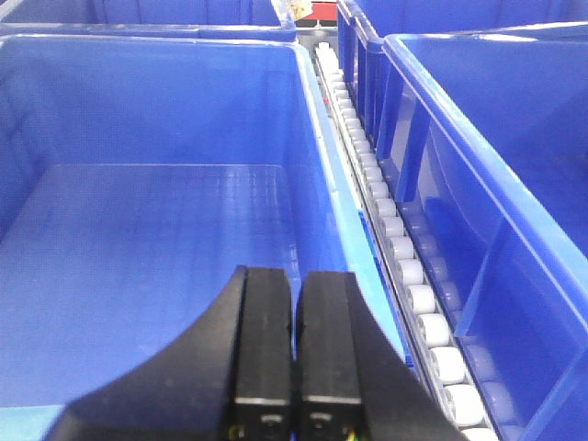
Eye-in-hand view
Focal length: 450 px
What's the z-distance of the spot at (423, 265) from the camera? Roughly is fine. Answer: 19 inches
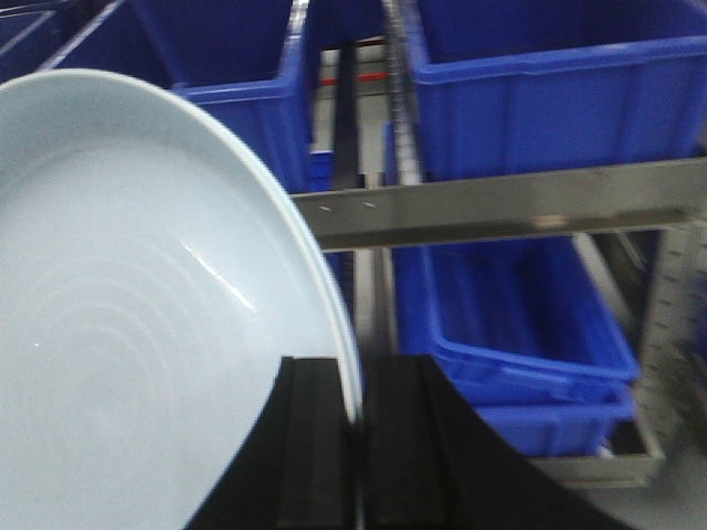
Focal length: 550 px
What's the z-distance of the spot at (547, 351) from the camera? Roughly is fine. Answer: 46 inches
